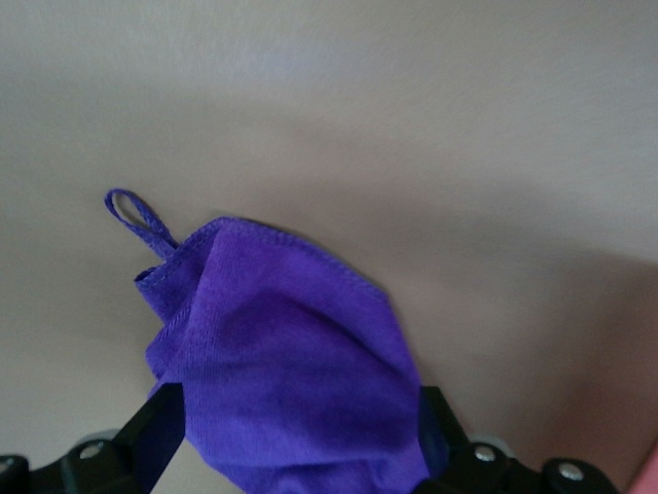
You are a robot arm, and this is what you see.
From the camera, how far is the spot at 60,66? 6.5 inches
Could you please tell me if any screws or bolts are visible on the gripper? Yes, silvery ones are visible.
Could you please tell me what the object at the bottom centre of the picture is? It is a purple cloth with a small hanging loop.
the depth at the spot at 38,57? 6.5 inches
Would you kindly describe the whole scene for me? A purple cloth with a loop at one corner lies between two black gripper fingers at the bottom of the view. The surface behind it is plain and pale, with a soft shadow towards the right. A bit of something pink shows at the lower right edge.
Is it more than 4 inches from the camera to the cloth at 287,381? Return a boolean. true
